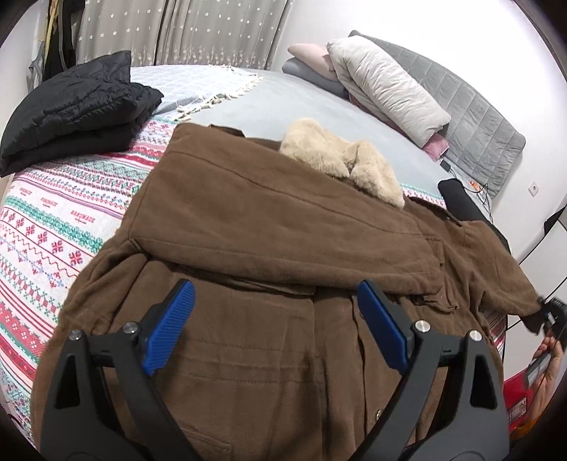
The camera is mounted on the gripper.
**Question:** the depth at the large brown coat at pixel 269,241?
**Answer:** 20.0 centimeters

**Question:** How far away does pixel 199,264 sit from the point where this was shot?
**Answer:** 16.1 centimeters

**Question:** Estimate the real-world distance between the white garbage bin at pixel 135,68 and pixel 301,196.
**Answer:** No white garbage bin visible

